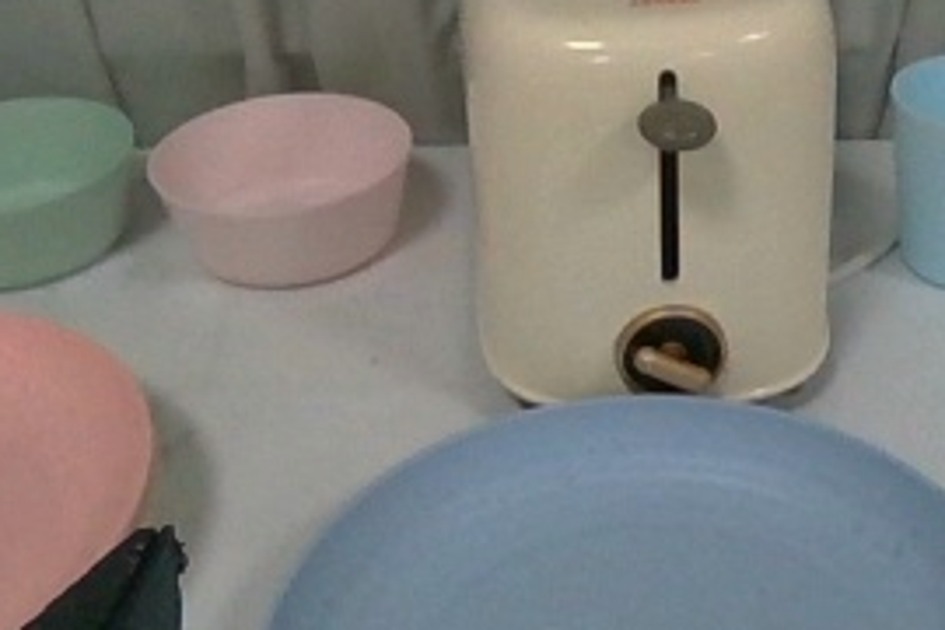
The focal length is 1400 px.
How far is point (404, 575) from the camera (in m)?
0.447
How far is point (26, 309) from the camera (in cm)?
61.5
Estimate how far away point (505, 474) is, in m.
0.478
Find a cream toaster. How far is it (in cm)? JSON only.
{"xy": [645, 110], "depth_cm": 44.7}
